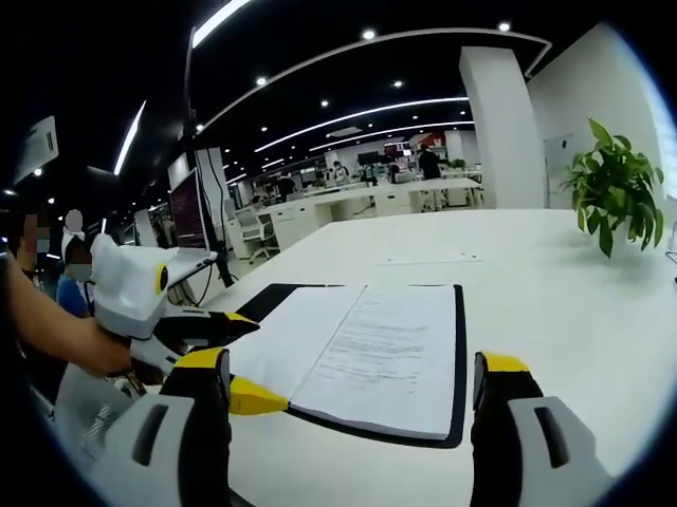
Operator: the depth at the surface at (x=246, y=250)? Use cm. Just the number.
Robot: 333.7
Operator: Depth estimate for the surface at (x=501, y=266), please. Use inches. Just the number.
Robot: 16.7
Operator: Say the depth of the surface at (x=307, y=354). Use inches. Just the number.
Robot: 12.1
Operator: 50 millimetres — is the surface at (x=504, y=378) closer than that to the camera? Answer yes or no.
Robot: no
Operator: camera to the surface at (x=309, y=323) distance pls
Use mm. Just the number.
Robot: 385
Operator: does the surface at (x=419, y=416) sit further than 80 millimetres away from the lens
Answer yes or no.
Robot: yes
